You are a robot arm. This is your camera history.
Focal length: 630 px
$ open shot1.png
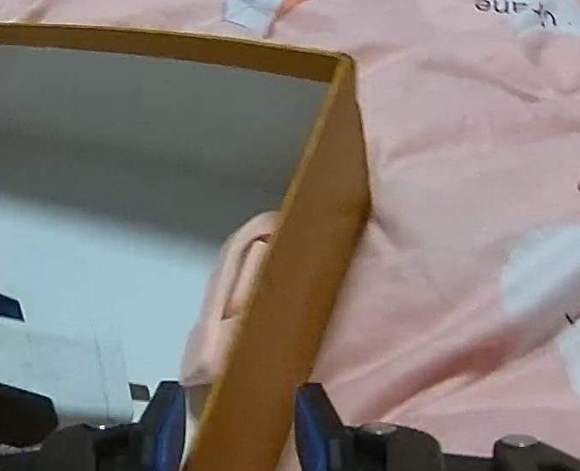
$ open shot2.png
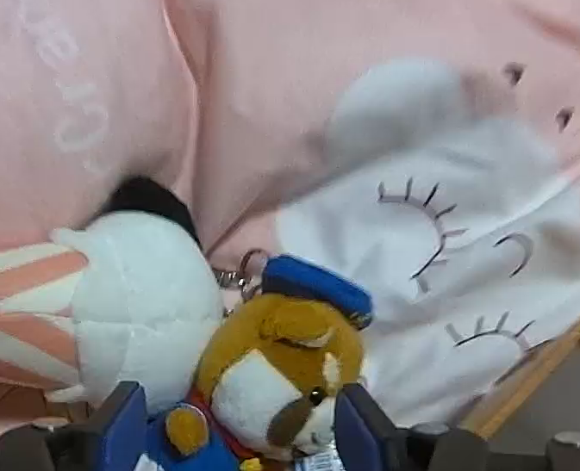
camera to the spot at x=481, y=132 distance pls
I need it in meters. ~0.291 metres.
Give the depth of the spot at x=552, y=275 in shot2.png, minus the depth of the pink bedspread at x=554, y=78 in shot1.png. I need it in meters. -0.193 metres.
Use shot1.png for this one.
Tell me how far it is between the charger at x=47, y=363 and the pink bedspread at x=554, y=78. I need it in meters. ~0.438 metres.
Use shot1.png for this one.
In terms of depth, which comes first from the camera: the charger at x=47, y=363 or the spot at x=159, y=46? The charger at x=47, y=363.
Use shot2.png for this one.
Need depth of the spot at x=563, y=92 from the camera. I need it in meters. ~0.315 metres.
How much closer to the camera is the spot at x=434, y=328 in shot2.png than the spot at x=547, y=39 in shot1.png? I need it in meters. 0.225 metres.
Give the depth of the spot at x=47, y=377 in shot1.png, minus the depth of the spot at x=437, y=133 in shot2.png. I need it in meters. -0.116 metres.
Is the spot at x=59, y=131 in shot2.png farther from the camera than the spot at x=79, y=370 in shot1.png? Yes.
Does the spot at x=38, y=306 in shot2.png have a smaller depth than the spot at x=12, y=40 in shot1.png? Yes.
